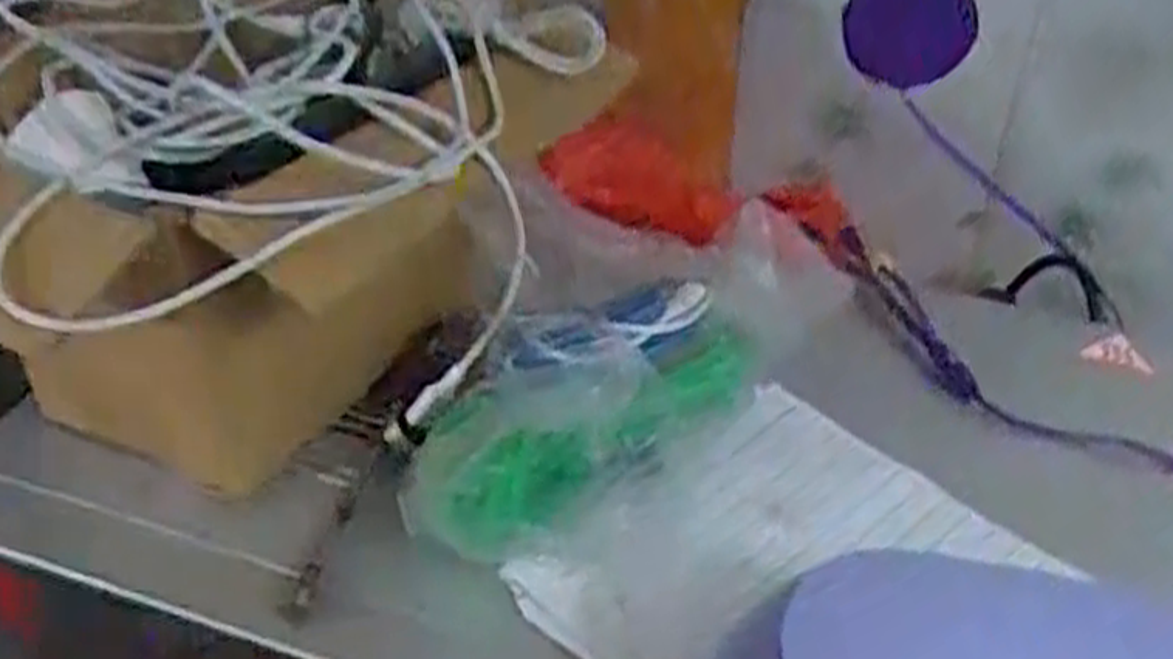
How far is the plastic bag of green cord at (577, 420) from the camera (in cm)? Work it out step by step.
Opposite edges: (403, 512), (713, 298)
Real size ≈ 15.2 cm
Size in pixels = √((713 - 403)² + (512 - 298)²) = 377 px
Focal length ≈ 1200 px
Depth = focal length · real size / size in pixels = 1200 · 15.2 / 377 = 48.4 cm
